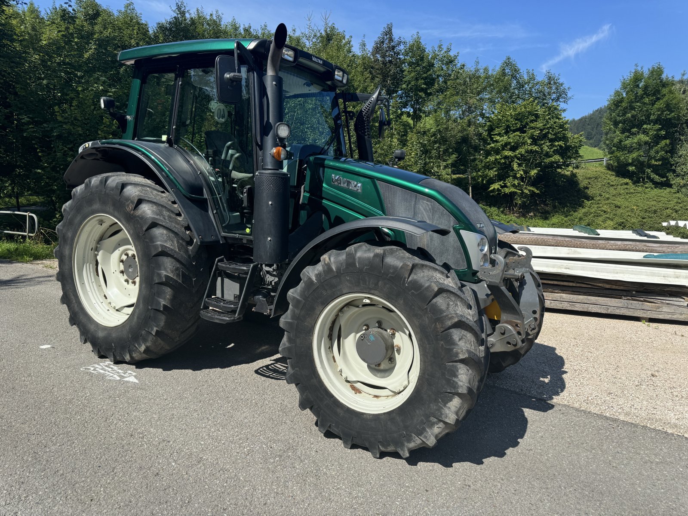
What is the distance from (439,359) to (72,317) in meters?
3.65

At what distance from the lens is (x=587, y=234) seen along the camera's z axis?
936cm

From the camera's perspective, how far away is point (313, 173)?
389cm

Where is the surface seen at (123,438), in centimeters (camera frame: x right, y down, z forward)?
(-139, 114, 298)

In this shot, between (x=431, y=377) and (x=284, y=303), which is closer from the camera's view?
(x=431, y=377)

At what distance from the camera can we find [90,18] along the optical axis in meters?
30.6

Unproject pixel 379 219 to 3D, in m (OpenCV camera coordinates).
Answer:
(0.23, -0.25, 3.06)

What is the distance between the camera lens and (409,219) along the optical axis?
308cm

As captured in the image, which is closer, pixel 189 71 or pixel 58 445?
pixel 58 445

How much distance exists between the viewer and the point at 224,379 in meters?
3.94

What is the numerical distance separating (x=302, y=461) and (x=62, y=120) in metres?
13.2

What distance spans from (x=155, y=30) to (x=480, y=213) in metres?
34.2

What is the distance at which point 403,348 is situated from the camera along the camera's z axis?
10.1ft

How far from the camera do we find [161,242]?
3.83m

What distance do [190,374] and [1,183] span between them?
45.2 ft

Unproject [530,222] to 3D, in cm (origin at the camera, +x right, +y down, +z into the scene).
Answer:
(1298, -249, 3284)

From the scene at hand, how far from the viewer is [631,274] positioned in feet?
21.1

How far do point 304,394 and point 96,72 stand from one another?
18297mm

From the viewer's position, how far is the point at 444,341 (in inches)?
106

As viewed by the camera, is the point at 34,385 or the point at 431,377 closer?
the point at 431,377

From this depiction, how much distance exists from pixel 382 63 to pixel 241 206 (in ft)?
123

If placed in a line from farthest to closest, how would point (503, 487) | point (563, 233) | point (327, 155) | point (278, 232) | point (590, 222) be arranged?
point (590, 222)
point (563, 233)
point (327, 155)
point (278, 232)
point (503, 487)

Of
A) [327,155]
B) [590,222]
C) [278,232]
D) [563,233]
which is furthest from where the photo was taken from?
[590,222]
